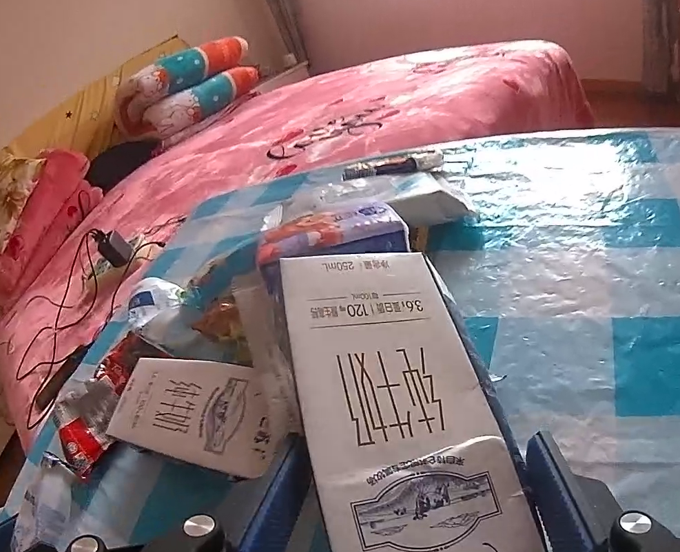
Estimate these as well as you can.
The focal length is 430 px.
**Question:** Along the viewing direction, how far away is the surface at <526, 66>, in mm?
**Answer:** About 981 millimeters

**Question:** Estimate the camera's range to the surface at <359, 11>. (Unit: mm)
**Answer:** About 2412 millimeters

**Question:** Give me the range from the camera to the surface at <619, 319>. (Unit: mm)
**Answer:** About 168 millimeters

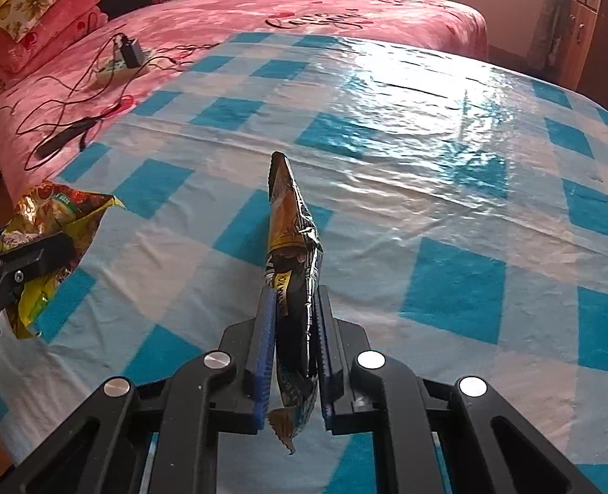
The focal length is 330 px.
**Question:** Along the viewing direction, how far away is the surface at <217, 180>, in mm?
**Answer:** About 231 millimeters

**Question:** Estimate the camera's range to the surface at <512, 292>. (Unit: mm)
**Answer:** About 161 millimeters

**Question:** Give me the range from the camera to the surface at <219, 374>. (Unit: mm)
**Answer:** About 76 millimeters

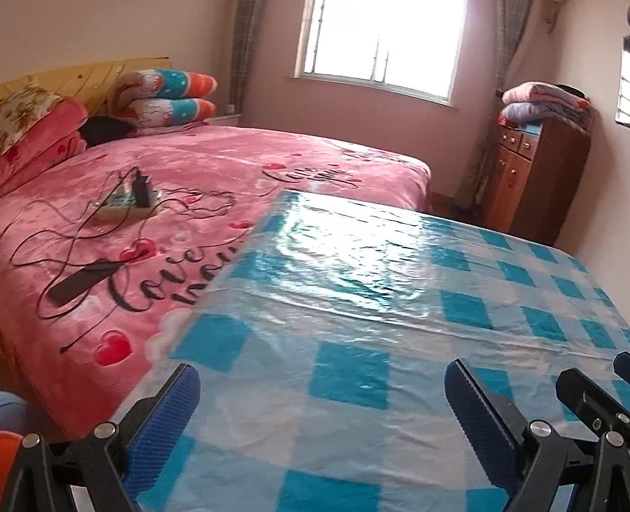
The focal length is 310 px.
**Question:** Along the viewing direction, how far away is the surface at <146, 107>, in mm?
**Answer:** About 1532 millimeters

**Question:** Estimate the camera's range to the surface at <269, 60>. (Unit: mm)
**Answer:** About 2500 millimeters

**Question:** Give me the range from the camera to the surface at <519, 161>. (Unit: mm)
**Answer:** About 1399 millimeters

